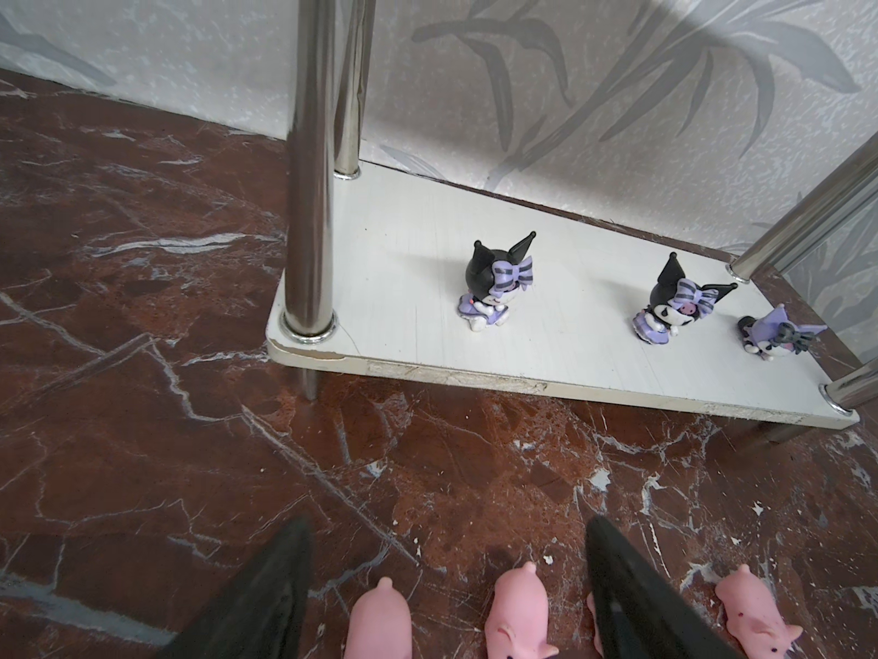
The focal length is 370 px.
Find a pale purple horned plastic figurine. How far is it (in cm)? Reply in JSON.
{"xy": [775, 337], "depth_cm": 31.7}
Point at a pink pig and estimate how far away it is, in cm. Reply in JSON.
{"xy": [515, 627], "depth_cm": 18.7}
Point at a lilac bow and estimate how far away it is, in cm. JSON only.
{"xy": [511, 275], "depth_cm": 21.6}
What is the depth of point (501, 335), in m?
0.253
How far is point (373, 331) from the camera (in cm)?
22.0
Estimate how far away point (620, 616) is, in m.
0.079
